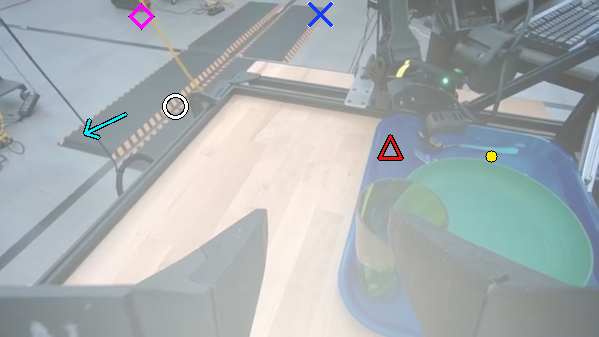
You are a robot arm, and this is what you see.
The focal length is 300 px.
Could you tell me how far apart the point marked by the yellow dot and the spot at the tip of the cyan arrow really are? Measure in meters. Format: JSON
{"estimate_m": 2.35}
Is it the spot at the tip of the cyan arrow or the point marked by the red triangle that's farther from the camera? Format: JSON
{"estimate": "spot at the tip of the cyan arrow"}
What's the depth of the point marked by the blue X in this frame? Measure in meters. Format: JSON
{"estimate_m": 3.42}
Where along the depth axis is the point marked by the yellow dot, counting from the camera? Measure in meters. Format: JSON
{"estimate_m": 0.58}
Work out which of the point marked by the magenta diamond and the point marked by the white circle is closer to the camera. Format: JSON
{"estimate": "point marked by the white circle"}
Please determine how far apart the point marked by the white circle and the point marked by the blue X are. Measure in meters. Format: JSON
{"estimate_m": 2.11}
